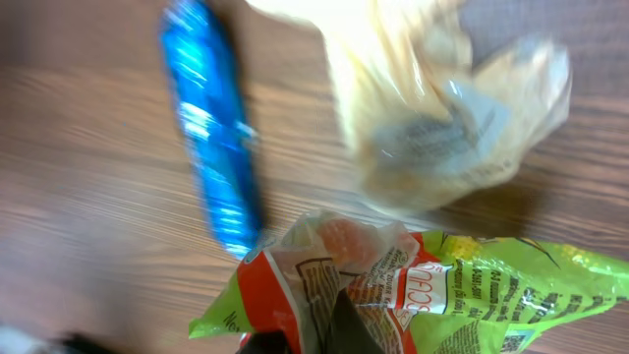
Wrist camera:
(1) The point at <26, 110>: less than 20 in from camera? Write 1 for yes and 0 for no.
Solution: 1
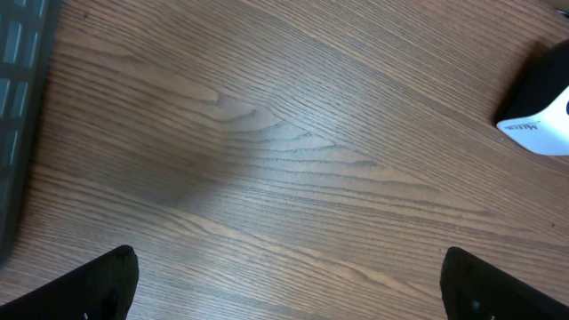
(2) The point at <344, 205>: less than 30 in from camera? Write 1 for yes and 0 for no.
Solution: 1
